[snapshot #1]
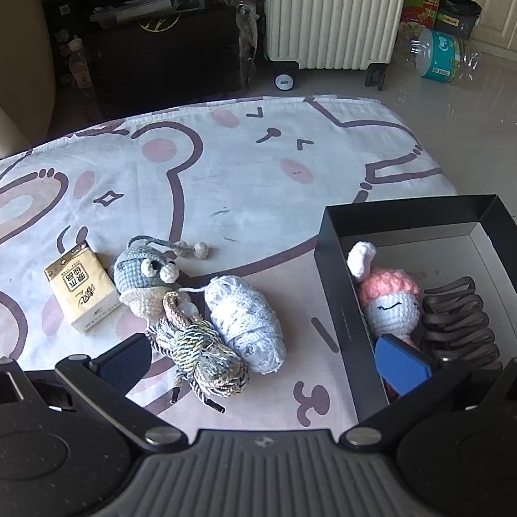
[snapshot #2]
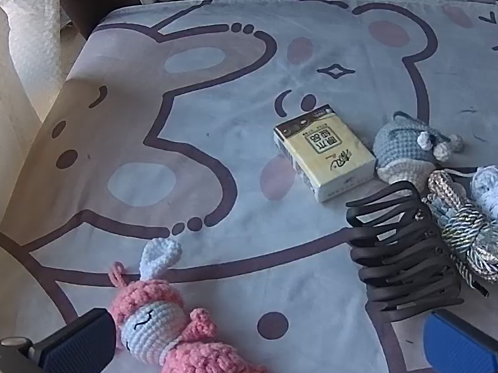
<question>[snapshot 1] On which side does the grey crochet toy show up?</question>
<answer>left</answer>
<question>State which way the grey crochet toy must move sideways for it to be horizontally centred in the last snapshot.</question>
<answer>left</answer>
